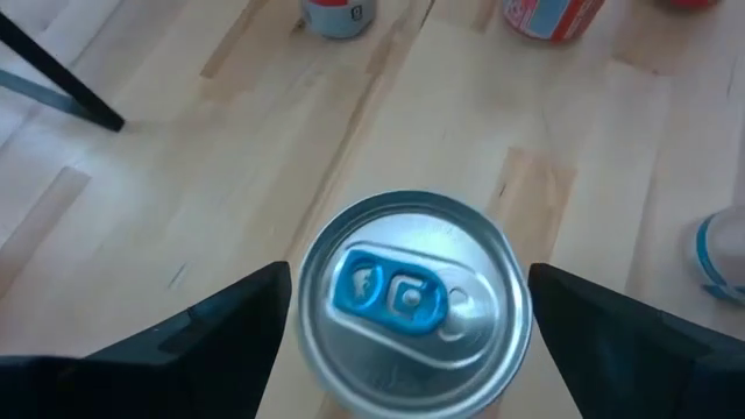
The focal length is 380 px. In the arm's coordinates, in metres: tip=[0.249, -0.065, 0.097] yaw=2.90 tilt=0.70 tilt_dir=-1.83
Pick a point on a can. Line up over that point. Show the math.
Can: at (406, 305)
Going straight down, the gripper lands at: (410, 278)
Offset right in the picture ≈ -0.004 m
Offset up in the picture ≈ -0.010 m
Picture right, in the arm's axes = (cos(yaw), sin(yaw)) = (cos(2.90), sin(2.90)) = (-0.971, 0.239)
Picture up, in the arm's axes = (-sin(yaw), cos(yaw)) = (-0.239, -0.971)
Move = offset right × picture right + offset up × picture up = -0.004 × (-0.971, 0.239) + (-0.010) × (-0.239, -0.971) = (0.006, 0.009) m
New position = tip + move = (0.249, -0.065) + (0.006, 0.009) = (0.255, -0.056) m
Distance to move = √(0.006² + 0.009²) = 0.011 m
Lined up before the move (within 0.02 m)? 0.011 < 0.02, so yes
